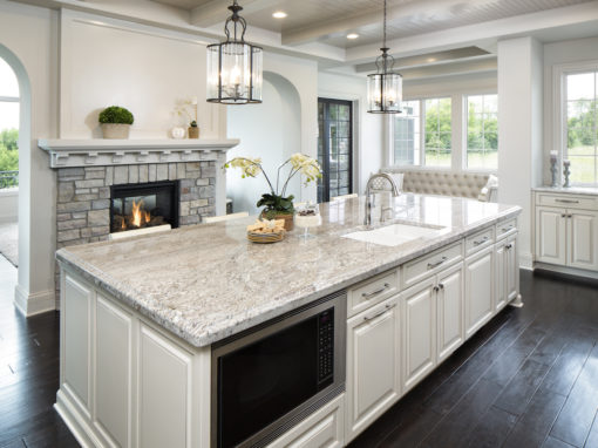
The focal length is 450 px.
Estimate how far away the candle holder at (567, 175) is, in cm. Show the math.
Edge pixels: (566, 159), (566, 187)
Actual size ≈ 31.8 cm
Size in the image = 187 - 159 = 28 px
Distance from the camera = focal length * actual size / size in the image = 450 * 31.8 / 28 = 511.1 cm
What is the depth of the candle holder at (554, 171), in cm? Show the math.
Edge pixels: (553, 156), (553, 187)
Actual size ≈ 34.5 cm
Size in the image = 187 - 156 = 31 px
Distance from the camera = focal length * actual size / size in the image = 450 * 34.5 / 31 = 500.8 cm
